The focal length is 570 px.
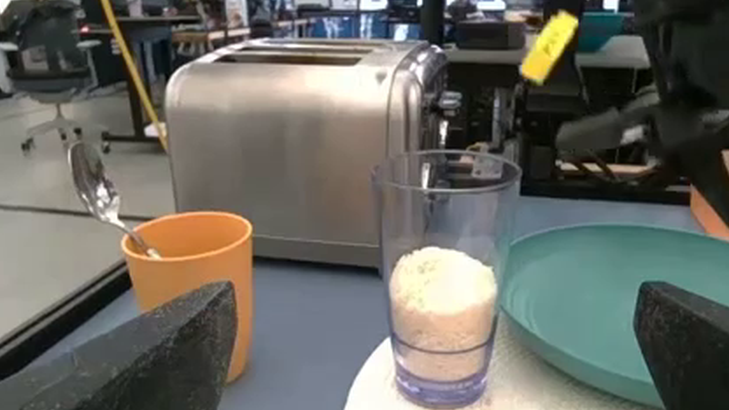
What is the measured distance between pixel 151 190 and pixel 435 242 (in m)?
3.32

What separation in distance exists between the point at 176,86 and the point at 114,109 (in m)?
4.95

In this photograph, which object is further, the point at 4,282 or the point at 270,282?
the point at 4,282

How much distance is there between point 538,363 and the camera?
0.40 meters

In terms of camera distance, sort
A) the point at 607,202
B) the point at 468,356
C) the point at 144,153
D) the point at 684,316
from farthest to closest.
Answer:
1. the point at 144,153
2. the point at 607,202
3. the point at 468,356
4. the point at 684,316

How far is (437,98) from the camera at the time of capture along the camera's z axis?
0.61 m

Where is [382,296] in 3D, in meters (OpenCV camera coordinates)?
(0.017, 0.082, 0.503)

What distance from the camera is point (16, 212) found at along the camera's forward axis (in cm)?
319.5

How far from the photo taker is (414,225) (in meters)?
0.32

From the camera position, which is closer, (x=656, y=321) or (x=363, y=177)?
(x=656, y=321)

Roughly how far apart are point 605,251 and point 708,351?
1.535ft

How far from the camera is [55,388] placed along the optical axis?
0.07 m

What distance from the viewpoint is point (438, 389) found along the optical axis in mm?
355

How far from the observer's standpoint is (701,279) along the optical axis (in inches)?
18.84

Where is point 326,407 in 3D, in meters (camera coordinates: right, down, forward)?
(-0.024, 0.133, 0.370)

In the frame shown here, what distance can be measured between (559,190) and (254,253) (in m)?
0.42

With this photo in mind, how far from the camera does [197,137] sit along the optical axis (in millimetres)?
537
